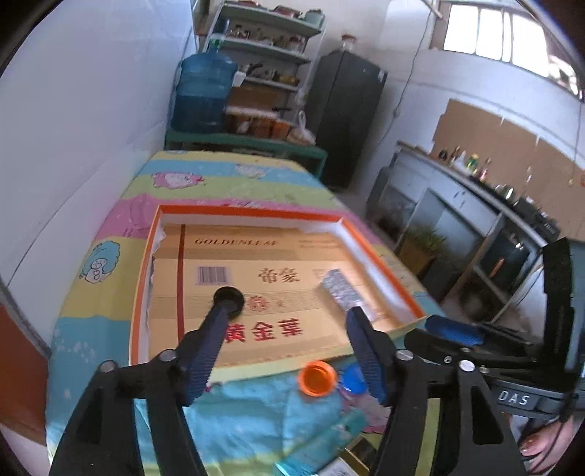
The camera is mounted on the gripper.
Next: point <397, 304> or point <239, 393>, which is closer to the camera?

point <239, 393>

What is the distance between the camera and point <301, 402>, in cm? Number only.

15.4

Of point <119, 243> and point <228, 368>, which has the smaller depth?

point <228, 368>

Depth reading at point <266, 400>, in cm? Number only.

15.0

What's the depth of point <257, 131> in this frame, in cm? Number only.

100.1

